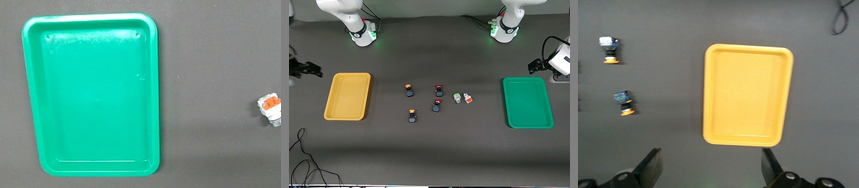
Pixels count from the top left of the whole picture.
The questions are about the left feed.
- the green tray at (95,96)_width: 264 millimetres
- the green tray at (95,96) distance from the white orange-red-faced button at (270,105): 358 millimetres
